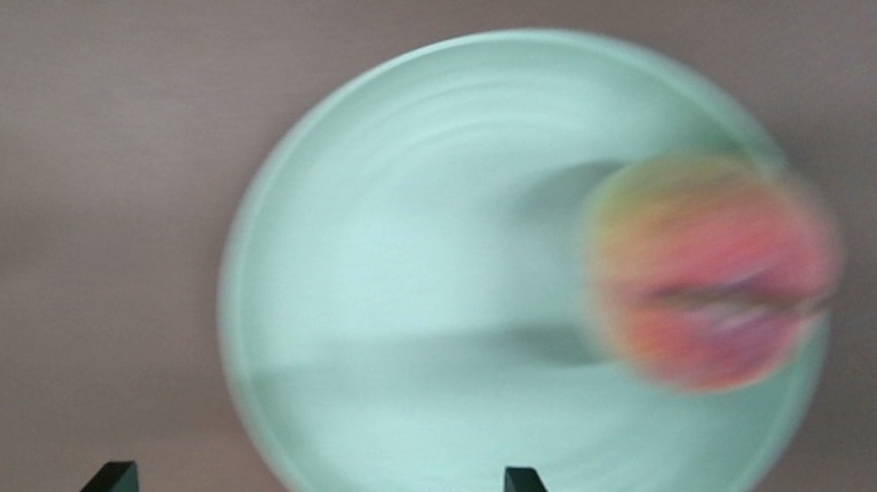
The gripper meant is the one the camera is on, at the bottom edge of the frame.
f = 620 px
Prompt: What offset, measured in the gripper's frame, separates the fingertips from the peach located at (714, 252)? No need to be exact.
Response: 12 centimeters right, then 6 centimeters up, then 4 centimeters forward

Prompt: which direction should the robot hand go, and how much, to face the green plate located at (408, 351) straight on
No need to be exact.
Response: 3 centimeters right, then 0 centimeters up

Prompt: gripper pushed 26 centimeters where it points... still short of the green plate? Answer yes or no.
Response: no

